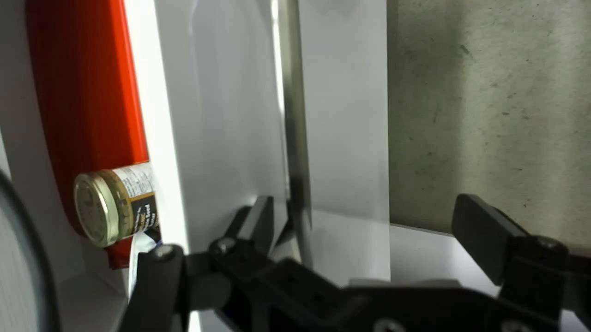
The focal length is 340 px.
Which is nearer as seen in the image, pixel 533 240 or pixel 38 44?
pixel 533 240

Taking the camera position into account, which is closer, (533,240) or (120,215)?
(533,240)

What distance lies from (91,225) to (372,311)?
0.310 m

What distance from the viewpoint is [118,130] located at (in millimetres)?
415

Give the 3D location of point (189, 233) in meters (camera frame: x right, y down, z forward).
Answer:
(-0.041, 0.026, 0.131)

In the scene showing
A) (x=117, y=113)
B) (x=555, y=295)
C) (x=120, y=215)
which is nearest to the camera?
(x=555, y=295)

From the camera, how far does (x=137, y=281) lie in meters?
0.095

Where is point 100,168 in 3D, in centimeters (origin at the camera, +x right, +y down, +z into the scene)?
(-27.0, 0.3, 46.8)

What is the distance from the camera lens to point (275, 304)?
0.299ft

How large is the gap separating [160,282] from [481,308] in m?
0.086

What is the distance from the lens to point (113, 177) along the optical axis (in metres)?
0.300

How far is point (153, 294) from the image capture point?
3.51 inches

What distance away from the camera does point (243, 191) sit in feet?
0.493

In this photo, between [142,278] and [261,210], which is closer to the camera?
[142,278]

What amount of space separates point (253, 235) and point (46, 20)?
0.519 m

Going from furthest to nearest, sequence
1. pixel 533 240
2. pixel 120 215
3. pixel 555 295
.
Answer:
pixel 120 215, pixel 533 240, pixel 555 295

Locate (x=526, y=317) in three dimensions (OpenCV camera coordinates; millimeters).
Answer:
(51, 33, 75)

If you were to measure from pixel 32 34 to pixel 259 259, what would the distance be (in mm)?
582

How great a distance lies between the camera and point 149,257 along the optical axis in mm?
104

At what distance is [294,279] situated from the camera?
90 mm

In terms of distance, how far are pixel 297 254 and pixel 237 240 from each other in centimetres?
5.6

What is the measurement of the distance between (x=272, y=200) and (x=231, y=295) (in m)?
0.045

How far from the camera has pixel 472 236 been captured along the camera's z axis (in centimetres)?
14.6
